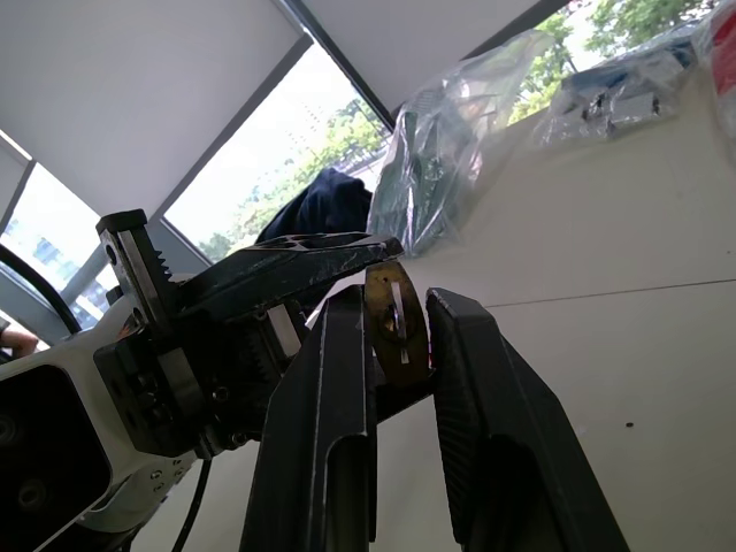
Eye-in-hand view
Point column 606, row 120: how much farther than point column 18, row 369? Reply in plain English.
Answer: Along the optical axis, point column 606, row 120 is offset behind point column 18, row 369 by 30 cm.
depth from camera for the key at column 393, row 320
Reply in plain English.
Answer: The key at column 393, row 320 sits 10 cm from the camera.
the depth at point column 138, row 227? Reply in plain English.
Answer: The distance from the camera to point column 138, row 227 is 13 cm.
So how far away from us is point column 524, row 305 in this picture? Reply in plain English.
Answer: Along the camera's viewing axis, point column 524, row 305 is 33 cm out.
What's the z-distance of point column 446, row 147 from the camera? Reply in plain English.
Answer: Point column 446, row 147 appears at a camera distance of 57 cm.
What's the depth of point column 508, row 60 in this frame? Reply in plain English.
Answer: Point column 508, row 60 lies at roughly 56 cm from the camera.
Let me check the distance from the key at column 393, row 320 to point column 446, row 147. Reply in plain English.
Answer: The segment joining the key at column 393, row 320 and point column 446, row 147 has a length of 51 cm.
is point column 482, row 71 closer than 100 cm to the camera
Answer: yes
